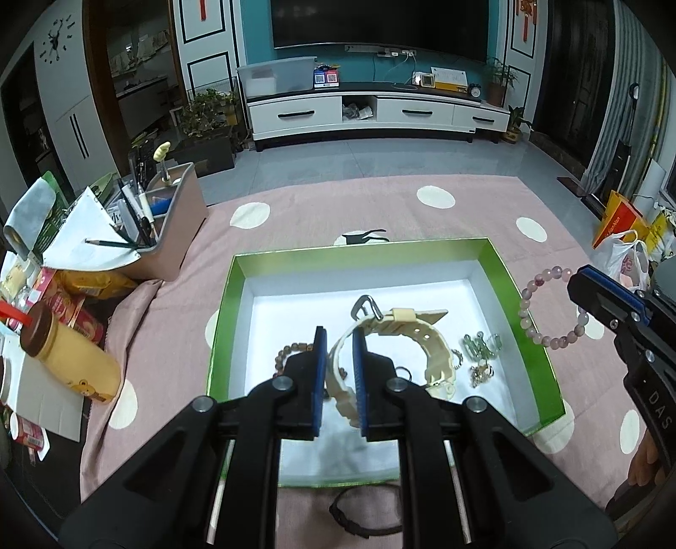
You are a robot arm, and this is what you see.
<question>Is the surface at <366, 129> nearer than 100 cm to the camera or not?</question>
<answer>no</answer>
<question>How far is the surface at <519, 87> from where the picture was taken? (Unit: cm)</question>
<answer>152.7 cm</answer>
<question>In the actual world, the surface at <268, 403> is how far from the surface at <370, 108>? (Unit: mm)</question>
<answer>1888 mm</answer>
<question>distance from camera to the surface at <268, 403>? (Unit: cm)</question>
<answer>6.8 cm</answer>
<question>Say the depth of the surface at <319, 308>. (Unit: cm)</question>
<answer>28.4 cm</answer>
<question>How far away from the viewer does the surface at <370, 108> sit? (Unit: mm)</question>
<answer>1549 mm</answer>
